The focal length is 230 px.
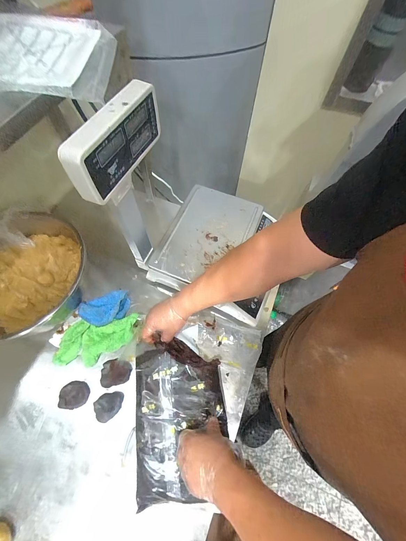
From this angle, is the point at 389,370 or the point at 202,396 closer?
the point at 389,370

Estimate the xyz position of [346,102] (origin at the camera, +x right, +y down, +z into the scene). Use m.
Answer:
(0.555, -0.646, 0.878)

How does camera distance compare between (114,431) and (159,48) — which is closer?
(114,431)

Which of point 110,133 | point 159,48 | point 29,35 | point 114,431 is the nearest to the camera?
point 110,133

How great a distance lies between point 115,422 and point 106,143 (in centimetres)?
58.4

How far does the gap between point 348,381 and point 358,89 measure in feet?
3.59

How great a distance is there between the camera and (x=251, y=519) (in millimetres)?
286

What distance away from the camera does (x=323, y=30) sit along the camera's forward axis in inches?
30.37

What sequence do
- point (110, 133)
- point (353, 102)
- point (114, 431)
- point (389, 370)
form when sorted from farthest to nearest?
point (353, 102) > point (114, 431) > point (110, 133) > point (389, 370)

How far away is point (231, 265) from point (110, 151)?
0.27 meters

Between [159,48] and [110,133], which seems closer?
[110,133]

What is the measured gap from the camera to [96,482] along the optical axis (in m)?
0.49

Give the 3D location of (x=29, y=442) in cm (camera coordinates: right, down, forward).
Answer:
(-39.9, 39.6, 52.3)

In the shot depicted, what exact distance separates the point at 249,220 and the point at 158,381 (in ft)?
1.55

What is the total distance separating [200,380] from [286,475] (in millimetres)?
1057

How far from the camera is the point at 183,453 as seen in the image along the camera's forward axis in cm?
42.6

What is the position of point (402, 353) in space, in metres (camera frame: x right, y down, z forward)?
(0.158, 0.066, 0.180)

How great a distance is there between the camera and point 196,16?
562mm

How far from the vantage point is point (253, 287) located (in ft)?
1.29

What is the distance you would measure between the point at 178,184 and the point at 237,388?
3.353 feet

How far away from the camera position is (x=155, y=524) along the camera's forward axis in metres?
0.46

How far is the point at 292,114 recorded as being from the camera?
1.05m

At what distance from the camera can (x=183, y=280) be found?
0.57 meters
